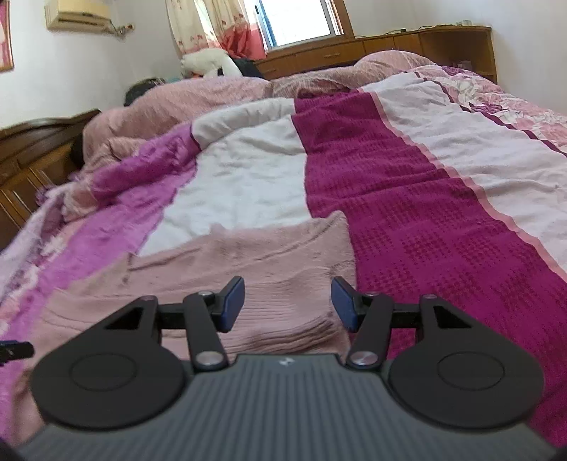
Does the spot at pixel (408,100) appear deeper in the image than the spot at pixel (120,174)? True or false? -> false
How far away does the spot at pixel (393,130) sit from the point where this was shot? Report lengths in centimeters. Just the number. -> 44.0
Checking: how far is the spot at pixel (460,197) from my camera right now? Report lengths in centimeters. Just the number. -> 24.2
From the camera, how far is the spot at pixel (92,195)? Report lengths in centimeters. Just the number. -> 67.0
Can you measure the spot at pixel (368,149) to the spot at pixel (408,100)? Report lengths in centimeters. Just the number. -> 19.5
The spot at pixel (368,149) vs the spot at pixel (201,44), which is nearer the lens? -> spot at pixel (368,149)
Give me the direct distance from the spot at pixel (92,195) to the spot at pixel (460,197). Report lengths in centimeters. Just the number. -> 91.5
